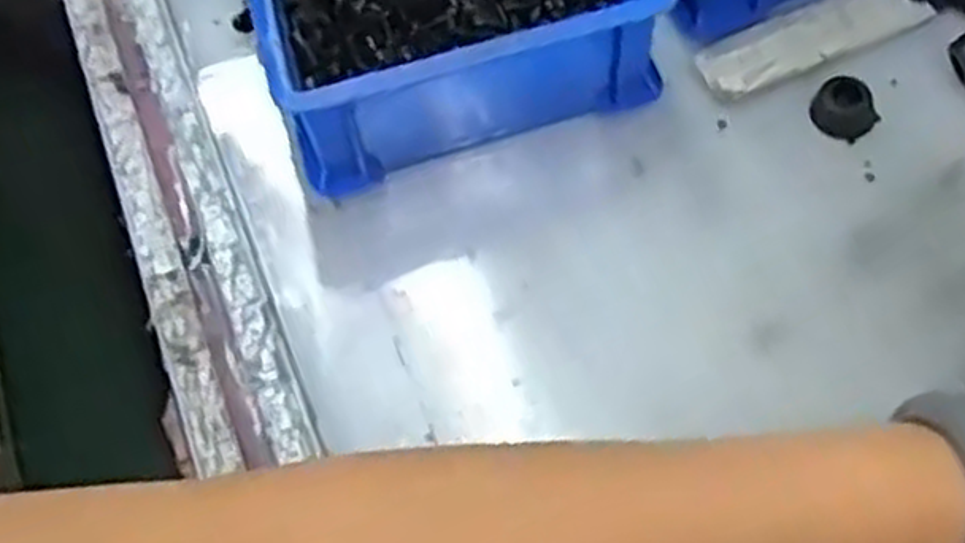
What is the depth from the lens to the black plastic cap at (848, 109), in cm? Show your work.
Edges: (822, 85), (869, 132)
Real size across the view: about 2.6 cm
Apparent size = sqrt((869 - 822)^2 + (132 - 85)^2) = 66 px
Focal length: about 1170 px
Distance = focal length * real size / apparent size = 1170 * 2.6 / 66 = 46.1 cm
